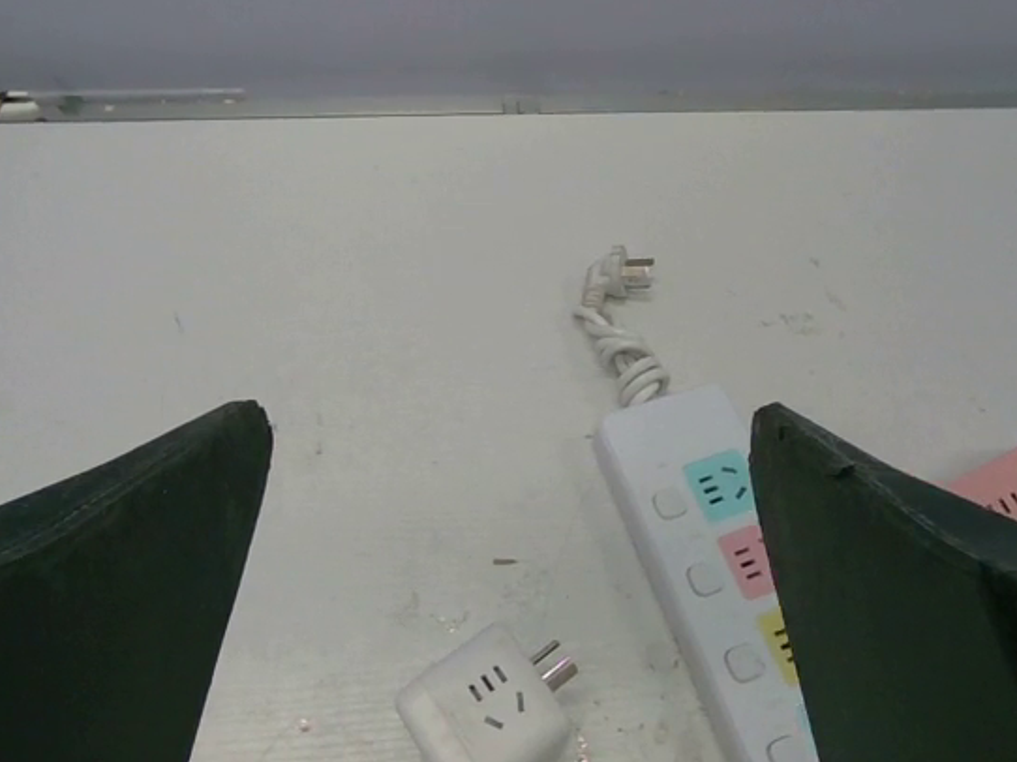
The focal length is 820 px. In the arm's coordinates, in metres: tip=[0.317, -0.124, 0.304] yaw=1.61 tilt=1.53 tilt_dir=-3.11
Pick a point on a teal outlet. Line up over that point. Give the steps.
Teal outlet: at (717, 475)
Where the gripper would land: (490, 702)
Error right in the picture ≈ 0.116 m
Error up in the picture ≈ 0.119 m
Picture right, in the arm's axes = (cos(yaw), sin(yaw)) = (cos(1.61), sin(1.61)) = (-0.039, 0.999)
Picture up, in the arm's axes = (-sin(yaw), cos(yaw)) = (-0.999, -0.039)
Move = error right · picture right + error up · picture up = 0.116 · (-0.039, 0.999) + 0.119 · (-0.999, -0.039) = (-0.123, 0.111) m
Target = tip + move = (0.317, -0.124) + (-0.123, 0.111) = (0.194, -0.013) m
Distance to move = √((-0.123)² + 0.111²) = 0.166 m
Lined up to begin with (within 0.02 m)? 0.166 ≥ 0.02, so no
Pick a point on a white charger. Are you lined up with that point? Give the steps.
White charger: at (481, 710)
Where the gripper would land: (490, 702)
Error right in the picture ≈ -0.004 m
Error up in the picture ≈ -0.003 m
Picture right, in the arm's axes = (cos(yaw), sin(yaw)) = (cos(1.61), sin(1.61)) = (-0.039, 0.999)
Picture up, in the arm's axes = (-sin(yaw), cos(yaw)) = (-0.999, -0.039)
Move = error right · picture right + error up · picture up = -0.004 · (-0.039, 0.999) + (-0.003) · (-0.999, -0.039) = (0.003, -0.004) m
Target = tip + move = (0.317, -0.124) + (0.003, -0.004) = (0.320, -0.128) m
Distance to move = √(0.003² + (-0.004)²) = 0.005 m
Lined up (within 0.02 m)? 0.005 < 0.02, so yes
